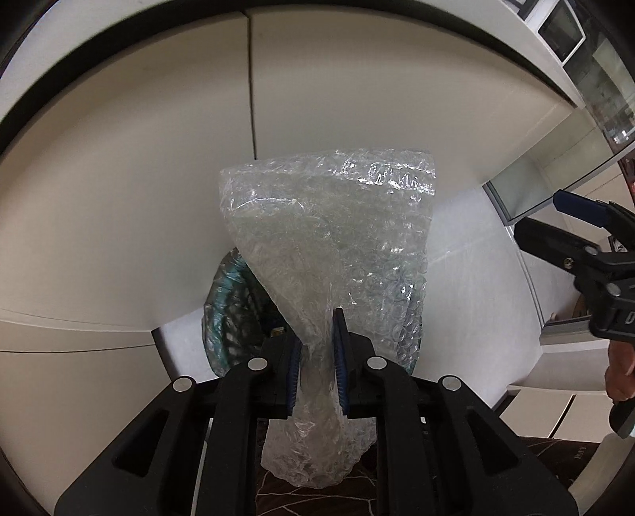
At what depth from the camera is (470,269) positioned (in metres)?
0.973

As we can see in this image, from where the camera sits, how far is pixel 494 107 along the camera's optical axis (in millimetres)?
236

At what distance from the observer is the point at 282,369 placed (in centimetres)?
7.7

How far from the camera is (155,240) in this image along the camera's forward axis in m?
0.216

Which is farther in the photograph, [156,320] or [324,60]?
[156,320]

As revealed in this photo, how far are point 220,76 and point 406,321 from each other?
17.7cm

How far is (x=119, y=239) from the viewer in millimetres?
175

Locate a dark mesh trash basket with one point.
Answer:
(226, 301)

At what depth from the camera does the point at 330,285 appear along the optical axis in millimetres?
130

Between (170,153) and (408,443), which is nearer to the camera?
(408,443)

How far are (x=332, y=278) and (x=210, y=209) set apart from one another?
15.9 centimetres

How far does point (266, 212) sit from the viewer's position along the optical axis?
0.140m

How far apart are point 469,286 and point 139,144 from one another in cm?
117.9

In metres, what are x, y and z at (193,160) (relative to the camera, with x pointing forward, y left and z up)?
(0.150, 0.088, 0.072)

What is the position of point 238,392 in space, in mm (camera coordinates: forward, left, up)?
(62, 22, -39)

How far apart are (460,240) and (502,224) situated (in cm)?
43.0

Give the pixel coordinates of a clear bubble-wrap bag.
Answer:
[329,246]

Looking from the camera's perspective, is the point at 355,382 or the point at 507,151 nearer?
the point at 355,382

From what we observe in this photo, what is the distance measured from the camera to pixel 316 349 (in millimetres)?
122
